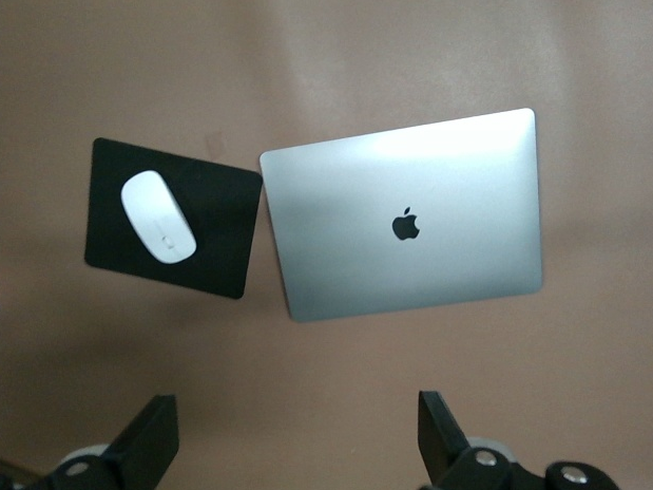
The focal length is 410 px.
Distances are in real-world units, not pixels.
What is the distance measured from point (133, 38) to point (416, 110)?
0.322m

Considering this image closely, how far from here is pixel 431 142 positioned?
0.449m

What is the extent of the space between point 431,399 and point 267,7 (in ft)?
1.428

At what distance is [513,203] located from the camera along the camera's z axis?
459 millimetres

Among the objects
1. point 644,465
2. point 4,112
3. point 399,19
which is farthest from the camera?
point 644,465

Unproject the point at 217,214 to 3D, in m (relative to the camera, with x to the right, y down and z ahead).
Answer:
(-0.130, -0.036, 0.490)

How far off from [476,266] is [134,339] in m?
0.447

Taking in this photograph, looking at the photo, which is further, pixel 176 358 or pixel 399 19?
pixel 176 358

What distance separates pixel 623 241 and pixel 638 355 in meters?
0.150

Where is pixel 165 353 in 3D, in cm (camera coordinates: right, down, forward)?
(-21.5, 14.4, 54.1)

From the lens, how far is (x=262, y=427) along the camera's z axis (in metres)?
0.559

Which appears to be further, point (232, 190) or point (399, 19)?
point (232, 190)

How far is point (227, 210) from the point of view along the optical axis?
48.8 centimetres

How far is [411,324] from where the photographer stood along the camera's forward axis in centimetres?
50.8

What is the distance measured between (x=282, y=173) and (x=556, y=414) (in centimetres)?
46.4

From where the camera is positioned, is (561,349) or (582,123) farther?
(561,349)

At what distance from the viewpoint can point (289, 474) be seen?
0.576 m

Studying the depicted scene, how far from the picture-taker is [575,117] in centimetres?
43.8

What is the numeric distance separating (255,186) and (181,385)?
29.3cm

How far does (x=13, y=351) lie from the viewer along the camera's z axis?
557mm

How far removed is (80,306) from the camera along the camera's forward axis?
533mm

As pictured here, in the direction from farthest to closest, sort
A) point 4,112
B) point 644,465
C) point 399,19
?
1. point 644,465
2. point 4,112
3. point 399,19

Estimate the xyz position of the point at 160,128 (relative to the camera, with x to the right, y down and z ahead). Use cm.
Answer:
(-19.2, -13.5, 47.1)
